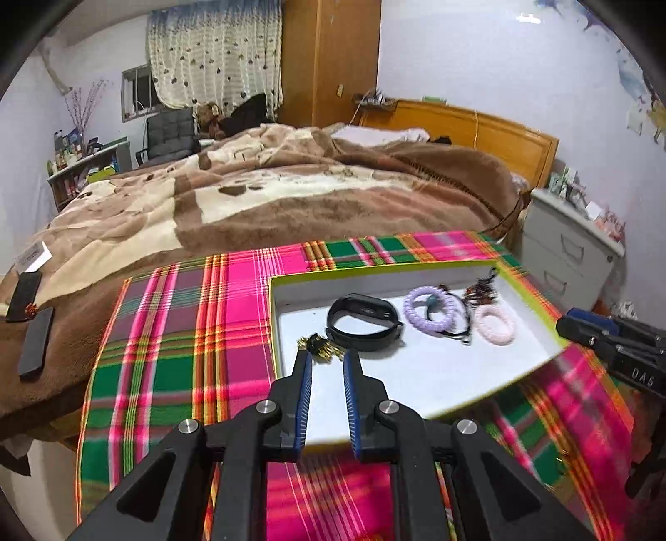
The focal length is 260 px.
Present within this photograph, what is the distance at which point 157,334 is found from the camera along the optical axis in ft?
0.672

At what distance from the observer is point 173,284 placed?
0.854 feet

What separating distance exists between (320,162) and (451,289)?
839mm

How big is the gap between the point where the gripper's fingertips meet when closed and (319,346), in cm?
6.9

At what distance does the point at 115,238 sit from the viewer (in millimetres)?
427

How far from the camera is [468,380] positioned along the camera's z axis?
0.185m

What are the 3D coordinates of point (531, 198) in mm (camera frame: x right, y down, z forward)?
(690, -316, 632)

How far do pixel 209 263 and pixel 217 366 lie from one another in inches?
6.16

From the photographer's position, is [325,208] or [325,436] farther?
[325,208]

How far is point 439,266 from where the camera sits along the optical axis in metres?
0.267

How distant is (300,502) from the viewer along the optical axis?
0.115 meters

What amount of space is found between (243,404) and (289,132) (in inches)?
52.01

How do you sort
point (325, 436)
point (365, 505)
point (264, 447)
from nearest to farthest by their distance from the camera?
1. point (264, 447)
2. point (365, 505)
3. point (325, 436)

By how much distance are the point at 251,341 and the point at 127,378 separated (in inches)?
4.86

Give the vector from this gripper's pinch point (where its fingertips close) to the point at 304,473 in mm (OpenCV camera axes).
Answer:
(-16, 81, 0)

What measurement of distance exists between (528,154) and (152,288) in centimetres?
142.5

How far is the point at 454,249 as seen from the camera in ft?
1.171

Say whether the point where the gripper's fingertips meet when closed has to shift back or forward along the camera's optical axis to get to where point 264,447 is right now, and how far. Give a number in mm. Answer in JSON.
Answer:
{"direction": "back", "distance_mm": 70}

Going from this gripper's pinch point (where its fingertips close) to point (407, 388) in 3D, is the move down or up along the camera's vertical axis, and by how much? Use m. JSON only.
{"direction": "down", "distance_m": 0.041}

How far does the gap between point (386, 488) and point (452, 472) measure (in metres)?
0.101

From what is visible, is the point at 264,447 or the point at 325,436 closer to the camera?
the point at 264,447

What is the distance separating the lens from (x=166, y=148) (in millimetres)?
1584

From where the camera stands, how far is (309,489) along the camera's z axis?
0.123m

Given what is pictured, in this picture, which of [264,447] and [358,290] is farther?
[358,290]

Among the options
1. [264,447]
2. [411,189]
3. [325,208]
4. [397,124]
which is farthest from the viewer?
[397,124]

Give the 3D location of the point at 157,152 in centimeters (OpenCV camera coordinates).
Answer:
(-146.9, -117.3, 156.6)

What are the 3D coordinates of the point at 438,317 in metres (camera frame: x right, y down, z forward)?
(0.109, 0.027, 0.239)
